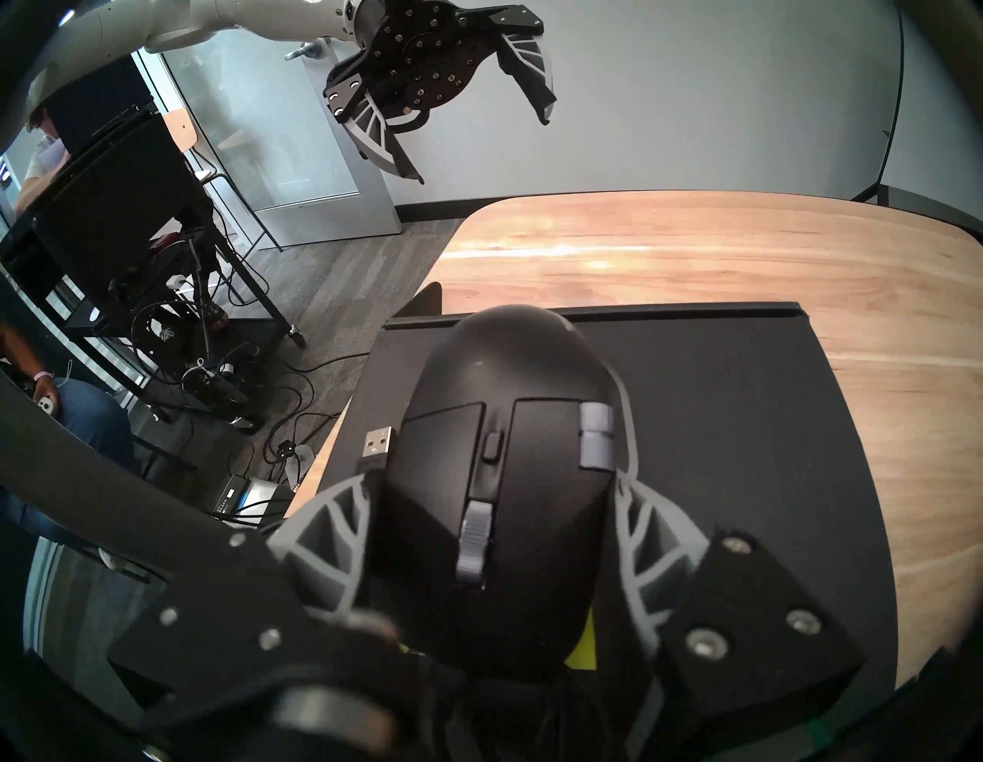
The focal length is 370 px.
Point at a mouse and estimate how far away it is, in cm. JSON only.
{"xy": [500, 466], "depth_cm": 9.2}
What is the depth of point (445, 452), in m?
0.098
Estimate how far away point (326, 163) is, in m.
1.859
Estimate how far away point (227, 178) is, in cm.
189.3
